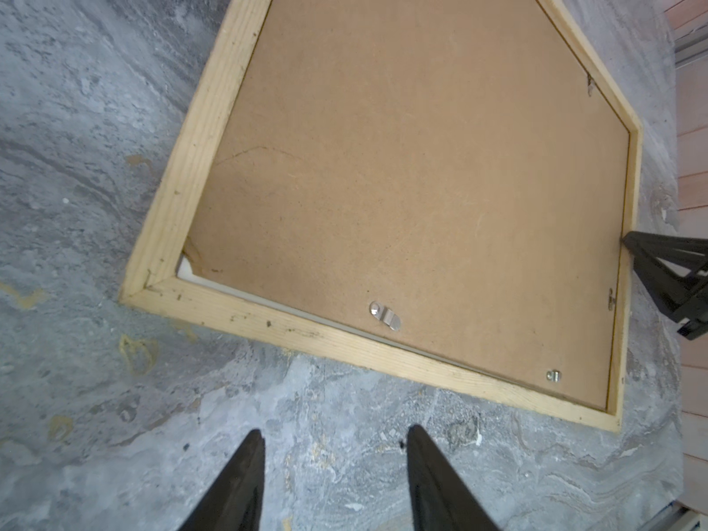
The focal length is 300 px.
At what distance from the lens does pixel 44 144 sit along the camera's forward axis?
10.5 centimetres

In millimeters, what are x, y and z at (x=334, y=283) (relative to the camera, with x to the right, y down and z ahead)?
(-11, 9, 160)

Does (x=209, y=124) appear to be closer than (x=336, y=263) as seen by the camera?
Yes

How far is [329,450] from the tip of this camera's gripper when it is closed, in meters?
0.081

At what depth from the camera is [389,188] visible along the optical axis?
18.4cm

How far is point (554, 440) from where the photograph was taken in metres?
0.284

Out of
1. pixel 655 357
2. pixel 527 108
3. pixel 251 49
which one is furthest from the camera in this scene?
pixel 655 357

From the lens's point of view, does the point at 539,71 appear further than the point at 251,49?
Yes

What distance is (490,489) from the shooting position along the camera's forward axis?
232 millimetres

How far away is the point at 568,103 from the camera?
311 millimetres

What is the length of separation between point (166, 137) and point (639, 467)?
587mm

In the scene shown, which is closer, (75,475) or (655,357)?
(75,475)

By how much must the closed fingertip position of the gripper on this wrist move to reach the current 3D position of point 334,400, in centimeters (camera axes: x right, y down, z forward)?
(-0.4, 1.7, 7.2)

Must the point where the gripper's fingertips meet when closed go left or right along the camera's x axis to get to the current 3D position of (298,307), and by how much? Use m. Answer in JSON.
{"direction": "left", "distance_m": 0.022}

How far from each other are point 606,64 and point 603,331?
0.301 m

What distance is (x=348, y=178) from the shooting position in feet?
0.553

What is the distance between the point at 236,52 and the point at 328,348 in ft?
0.458

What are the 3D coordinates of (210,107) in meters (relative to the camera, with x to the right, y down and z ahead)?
(-0.064, -0.065, 0.130)

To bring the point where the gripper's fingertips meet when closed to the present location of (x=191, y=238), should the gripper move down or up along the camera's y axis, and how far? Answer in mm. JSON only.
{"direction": "up", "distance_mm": 64}

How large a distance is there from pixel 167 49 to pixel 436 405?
23.9 centimetres

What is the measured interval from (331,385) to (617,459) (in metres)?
0.397

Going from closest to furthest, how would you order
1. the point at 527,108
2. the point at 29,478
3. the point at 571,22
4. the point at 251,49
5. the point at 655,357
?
1. the point at 29,478
2. the point at 251,49
3. the point at 527,108
4. the point at 571,22
5. the point at 655,357

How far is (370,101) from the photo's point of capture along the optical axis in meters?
0.180

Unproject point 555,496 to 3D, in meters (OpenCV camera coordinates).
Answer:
(0.186, 0.200, 0.282)

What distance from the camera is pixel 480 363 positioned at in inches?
8.71

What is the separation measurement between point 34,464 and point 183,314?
69 mm

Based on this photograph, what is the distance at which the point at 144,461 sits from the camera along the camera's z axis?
0.378 feet
